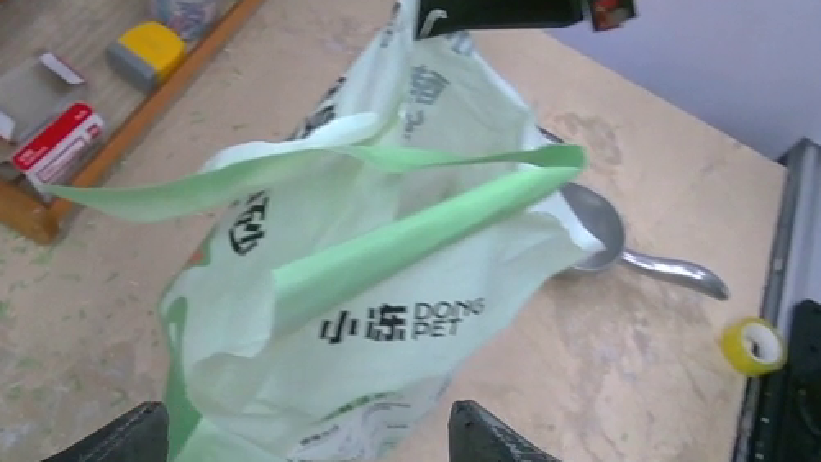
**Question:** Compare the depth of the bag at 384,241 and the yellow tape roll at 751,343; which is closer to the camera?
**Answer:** the bag

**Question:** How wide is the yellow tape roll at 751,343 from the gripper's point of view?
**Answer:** 50 mm

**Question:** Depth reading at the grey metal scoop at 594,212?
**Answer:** 525 mm

